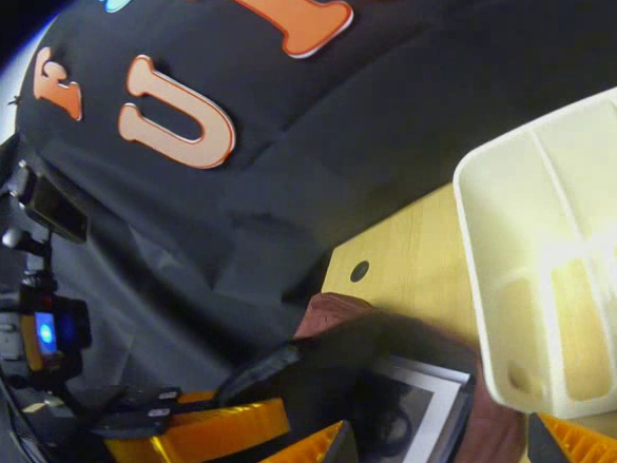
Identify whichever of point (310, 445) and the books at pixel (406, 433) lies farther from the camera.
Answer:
the books at pixel (406, 433)
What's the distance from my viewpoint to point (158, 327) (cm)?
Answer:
73.6 cm
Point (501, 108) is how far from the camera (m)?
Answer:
0.425 m
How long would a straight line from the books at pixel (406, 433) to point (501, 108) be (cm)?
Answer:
51.8 cm
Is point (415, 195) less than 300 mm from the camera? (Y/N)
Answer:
N
